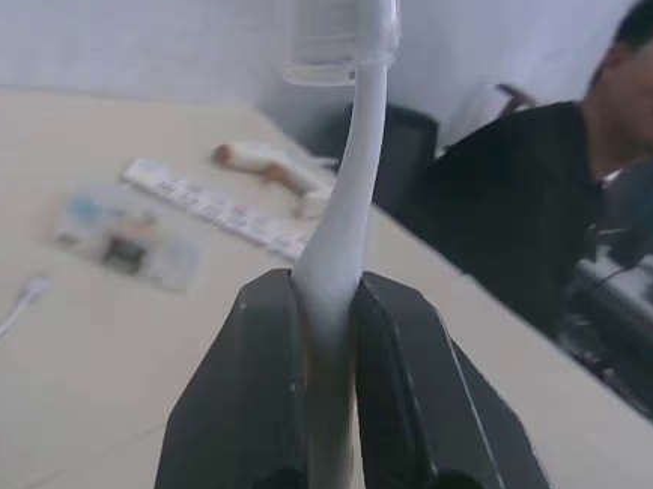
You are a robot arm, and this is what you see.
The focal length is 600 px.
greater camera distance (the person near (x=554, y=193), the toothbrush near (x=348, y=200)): The person
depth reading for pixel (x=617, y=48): 0.90 metres
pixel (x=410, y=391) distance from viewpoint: 0.07 metres
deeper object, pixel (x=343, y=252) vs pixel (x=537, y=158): Pixel (x=537, y=158)
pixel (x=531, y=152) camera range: 0.94 metres
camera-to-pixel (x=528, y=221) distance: 0.94 metres
